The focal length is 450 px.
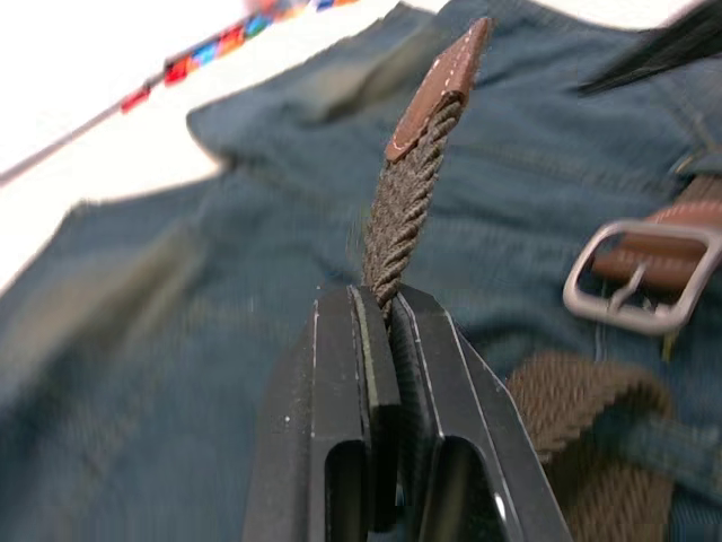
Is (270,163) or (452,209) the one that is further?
(270,163)

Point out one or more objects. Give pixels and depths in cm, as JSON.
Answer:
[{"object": "buckle", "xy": [644, 278], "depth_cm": 16.3}]

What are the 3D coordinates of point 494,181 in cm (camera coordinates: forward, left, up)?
(24.2, -7.4, 4.8)

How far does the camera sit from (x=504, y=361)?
0.566ft

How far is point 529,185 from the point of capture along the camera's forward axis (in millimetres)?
232

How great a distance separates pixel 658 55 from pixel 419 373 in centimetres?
17.0

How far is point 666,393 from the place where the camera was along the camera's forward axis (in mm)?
132

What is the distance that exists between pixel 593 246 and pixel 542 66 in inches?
7.02

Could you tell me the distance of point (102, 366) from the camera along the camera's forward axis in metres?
0.23

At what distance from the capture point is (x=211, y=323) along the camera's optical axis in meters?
0.23

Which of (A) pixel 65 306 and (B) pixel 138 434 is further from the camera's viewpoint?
(A) pixel 65 306

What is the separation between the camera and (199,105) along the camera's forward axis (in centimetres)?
48.4

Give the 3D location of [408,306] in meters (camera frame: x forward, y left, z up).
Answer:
(0.078, -0.009, -0.007)

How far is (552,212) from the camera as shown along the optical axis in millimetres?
215

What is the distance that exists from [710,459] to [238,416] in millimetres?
165

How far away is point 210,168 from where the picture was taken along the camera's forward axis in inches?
14.77

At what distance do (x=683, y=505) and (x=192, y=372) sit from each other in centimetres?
19.4

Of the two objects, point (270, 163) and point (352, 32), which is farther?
point (352, 32)
